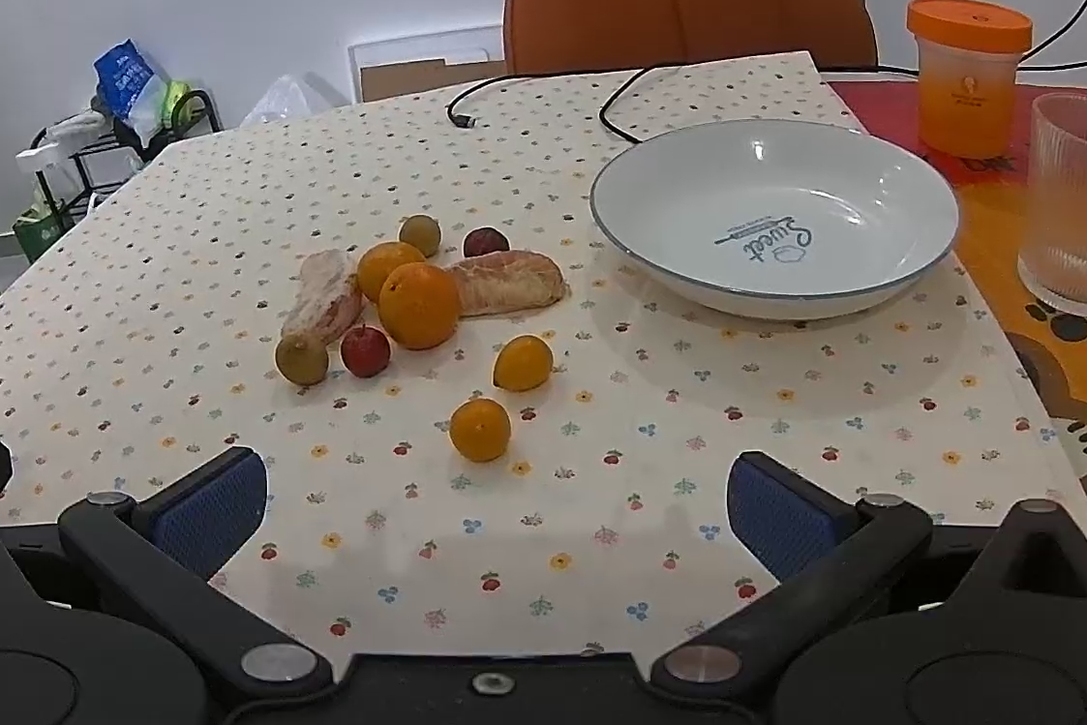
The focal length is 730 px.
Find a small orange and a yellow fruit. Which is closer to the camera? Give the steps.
Small orange: at (421, 304), depth: about 34.0 cm
Yellow fruit: at (480, 427), depth: about 27.9 cm
Depths: 27.9 < 34.0
Closer: yellow fruit
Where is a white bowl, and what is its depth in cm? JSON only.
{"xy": [760, 217], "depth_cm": 40.3}
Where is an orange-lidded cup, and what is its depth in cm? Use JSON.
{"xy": [975, 46], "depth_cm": 39.3}
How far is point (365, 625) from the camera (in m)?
0.226
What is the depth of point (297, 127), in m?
0.699
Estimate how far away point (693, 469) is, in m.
0.264
